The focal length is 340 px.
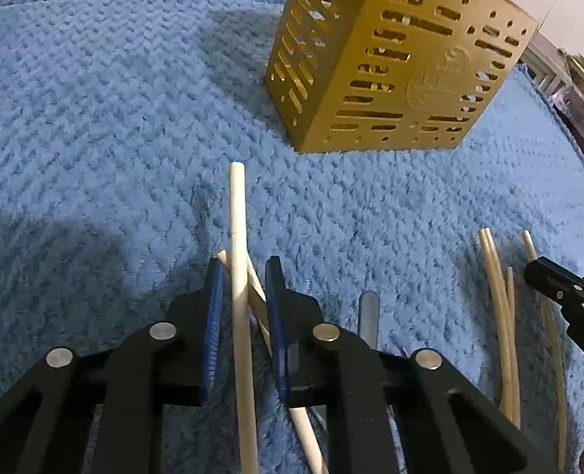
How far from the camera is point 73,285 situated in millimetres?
122

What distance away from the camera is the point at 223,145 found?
0.181 metres

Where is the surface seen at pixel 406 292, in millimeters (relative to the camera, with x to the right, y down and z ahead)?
(63, 31, 174)

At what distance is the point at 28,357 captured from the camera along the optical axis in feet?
0.332

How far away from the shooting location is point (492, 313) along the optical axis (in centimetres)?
18.7

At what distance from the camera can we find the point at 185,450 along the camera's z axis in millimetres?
109

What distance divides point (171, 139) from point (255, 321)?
0.355ft

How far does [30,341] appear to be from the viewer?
0.343 ft

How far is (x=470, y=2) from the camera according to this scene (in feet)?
0.405

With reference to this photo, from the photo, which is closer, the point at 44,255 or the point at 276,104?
the point at 44,255

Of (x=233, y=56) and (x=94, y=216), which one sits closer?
(x=94, y=216)

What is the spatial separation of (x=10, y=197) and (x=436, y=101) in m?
0.254

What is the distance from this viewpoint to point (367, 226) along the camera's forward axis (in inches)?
7.29

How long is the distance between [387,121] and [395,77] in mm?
35

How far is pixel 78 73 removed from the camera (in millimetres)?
173

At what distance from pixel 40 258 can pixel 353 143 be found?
0.186m

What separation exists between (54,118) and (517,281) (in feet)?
1.084

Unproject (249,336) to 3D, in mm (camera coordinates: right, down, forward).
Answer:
(-15, 37, 121)

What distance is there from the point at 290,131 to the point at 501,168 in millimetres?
213

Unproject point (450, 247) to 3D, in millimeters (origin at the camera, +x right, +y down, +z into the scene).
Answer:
(101, 10, 199)

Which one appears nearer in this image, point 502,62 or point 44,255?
point 44,255

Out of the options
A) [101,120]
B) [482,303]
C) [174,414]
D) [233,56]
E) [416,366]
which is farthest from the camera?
[233,56]

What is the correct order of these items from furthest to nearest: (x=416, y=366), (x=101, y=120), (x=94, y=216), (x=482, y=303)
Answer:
(x=482, y=303) > (x=101, y=120) > (x=94, y=216) > (x=416, y=366)
